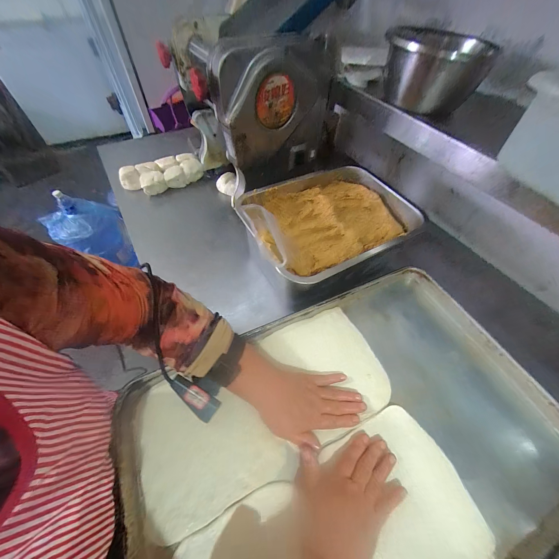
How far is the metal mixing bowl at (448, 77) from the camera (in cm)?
44.8
